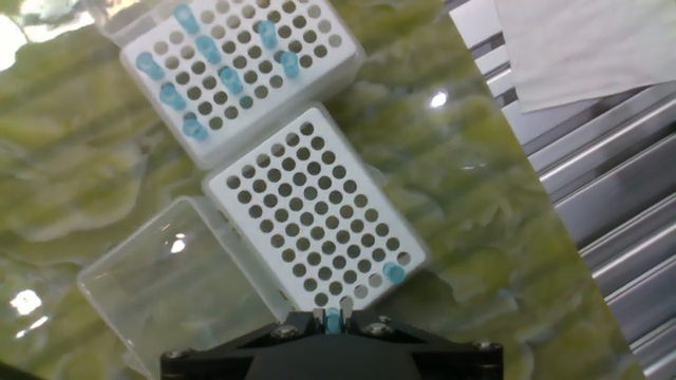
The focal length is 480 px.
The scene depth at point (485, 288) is 33.4 centimetres.
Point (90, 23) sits 32.2 centimetres from the camera.
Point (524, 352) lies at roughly 33.4 centimetres from the camera.
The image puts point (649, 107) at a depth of 35.1 centimetres.
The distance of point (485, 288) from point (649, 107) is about 18.0 centimetres.
